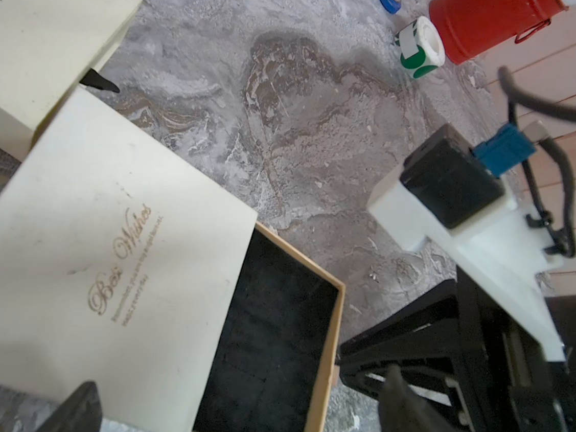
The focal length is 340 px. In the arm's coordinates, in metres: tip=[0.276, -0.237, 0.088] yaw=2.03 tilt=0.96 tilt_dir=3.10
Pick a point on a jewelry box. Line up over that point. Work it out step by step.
Jewelry box: pixel (77, 265)
Where the gripper would land: (181, 375)
Error right in the picture ≈ -0.040 m
Error up in the picture ≈ 0.034 m
Picture right, in the arm's axes = (cos(yaw), sin(yaw)) = (cos(2.03), sin(2.03)) = (-0.443, 0.896)
Picture up, in the arm's axes = (-sin(yaw), cos(yaw)) = (-0.896, -0.443)
Move = error right × picture right + error up × picture up = -0.040 × (-0.443, 0.896) + 0.034 × (-0.896, -0.443) = (-0.013, -0.051) m
Target = tip + move = (0.276, -0.237) + (-0.013, -0.051) = (0.263, -0.288) m
Length of the move = √((-0.013)² + (-0.051)²) = 0.053 m
Lined up already (within 0.02 m)? 0.053 ≥ 0.02, so no
